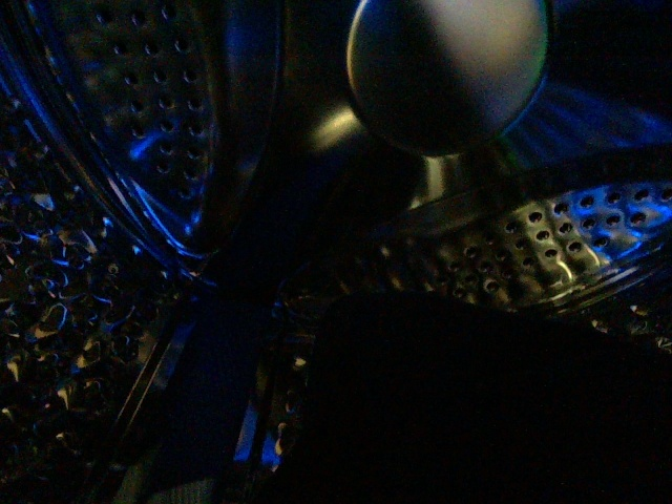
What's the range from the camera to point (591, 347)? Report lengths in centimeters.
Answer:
The depth is 9.0 centimeters.
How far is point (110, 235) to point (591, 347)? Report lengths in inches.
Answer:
approx 11.8 inches
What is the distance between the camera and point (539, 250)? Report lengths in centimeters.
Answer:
33.9 centimeters.
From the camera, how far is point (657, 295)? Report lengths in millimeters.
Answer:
Somewhere near 325 millimeters.
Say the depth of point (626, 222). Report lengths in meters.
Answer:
Close to 0.316 meters.
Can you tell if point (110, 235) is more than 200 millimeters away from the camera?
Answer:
Yes
